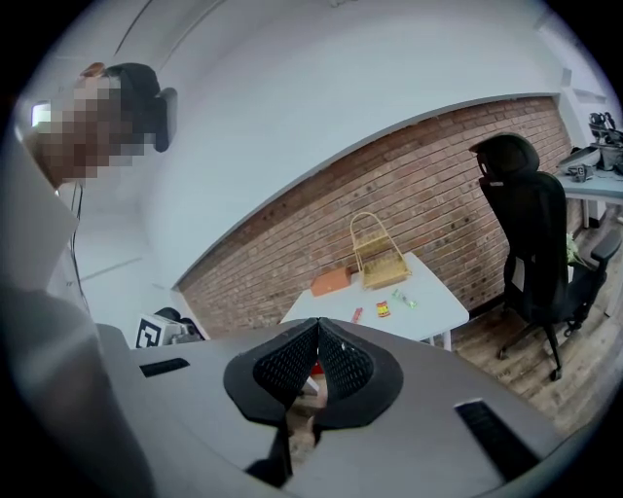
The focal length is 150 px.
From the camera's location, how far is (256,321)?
1.40 metres

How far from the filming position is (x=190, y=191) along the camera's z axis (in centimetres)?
101.3

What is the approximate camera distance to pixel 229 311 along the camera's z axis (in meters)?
1.53

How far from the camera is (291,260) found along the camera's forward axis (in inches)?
42.09

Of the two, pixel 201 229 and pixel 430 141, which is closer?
pixel 430 141

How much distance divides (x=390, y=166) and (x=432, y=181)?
0.852ft

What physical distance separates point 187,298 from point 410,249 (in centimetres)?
307.0

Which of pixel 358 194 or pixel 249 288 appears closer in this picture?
pixel 358 194

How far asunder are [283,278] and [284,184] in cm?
70.4

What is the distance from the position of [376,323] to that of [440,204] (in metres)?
0.76

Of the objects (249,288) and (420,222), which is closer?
(420,222)

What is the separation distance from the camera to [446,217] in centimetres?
69.5

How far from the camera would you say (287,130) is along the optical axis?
0.70 metres

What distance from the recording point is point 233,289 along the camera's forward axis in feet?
4.52

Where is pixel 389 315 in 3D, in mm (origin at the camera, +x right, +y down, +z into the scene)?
(245, 236, 448)

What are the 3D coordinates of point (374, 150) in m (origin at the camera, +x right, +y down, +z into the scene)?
(0.322, -0.556, 0.728)

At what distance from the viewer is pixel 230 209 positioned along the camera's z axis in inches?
37.12

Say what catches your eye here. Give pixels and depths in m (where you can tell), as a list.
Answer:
- wire basket (378, 255)
- brick wall (409, 185): 0.723 m
